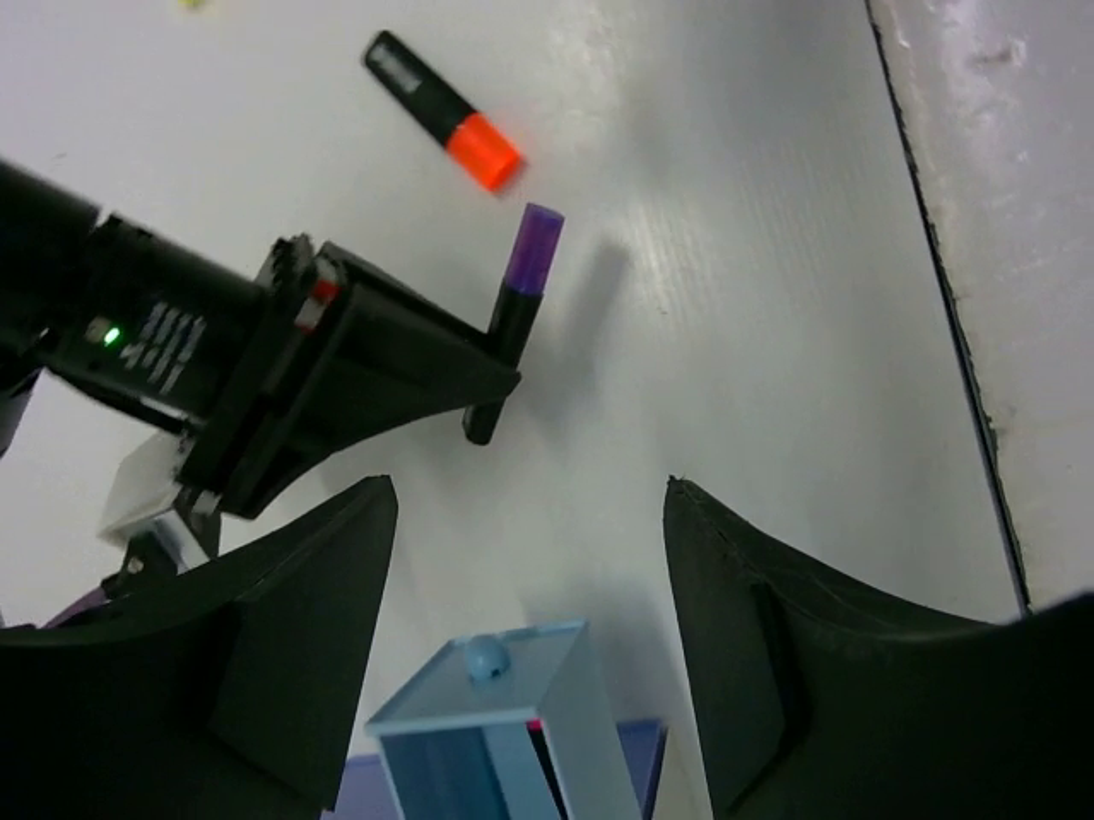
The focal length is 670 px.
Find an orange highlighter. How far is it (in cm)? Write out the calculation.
Location: (431, 101)
Edge pixels: (373, 42), (510, 179)
Apparent size = sqrt((510 - 373)^2 + (179 - 42)^2) = 194 px
True size: about 10.6 cm
Depth = focal length * true size / apparent size = 670 * 10.6 / 194 = 36.6 cm
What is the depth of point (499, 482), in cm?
39.1
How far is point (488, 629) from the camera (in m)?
0.409
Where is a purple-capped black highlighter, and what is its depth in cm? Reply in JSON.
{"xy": [541, 226], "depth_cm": 26.1}
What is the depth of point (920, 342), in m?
0.318
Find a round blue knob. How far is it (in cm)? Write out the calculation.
Location: (484, 653)
Edge pixels: (465, 658), (508, 658)
Apparent size = 508 - 465 = 43 px
True size: about 1.8 cm
Depth = focal length * true size / apparent size = 670 * 1.8 / 43 = 28.0 cm
